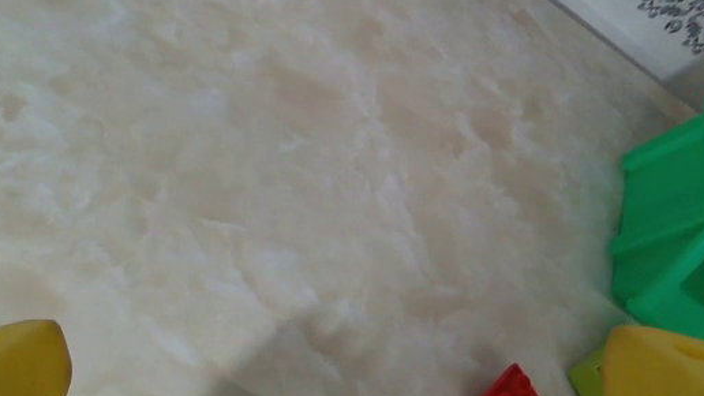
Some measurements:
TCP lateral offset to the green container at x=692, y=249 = 20.9 centimeters right
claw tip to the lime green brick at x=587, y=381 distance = 26.6 centimeters
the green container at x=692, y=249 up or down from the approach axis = down
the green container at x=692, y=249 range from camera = 31.0 centimeters
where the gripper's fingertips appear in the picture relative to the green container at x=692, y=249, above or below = below
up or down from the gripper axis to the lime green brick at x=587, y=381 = down
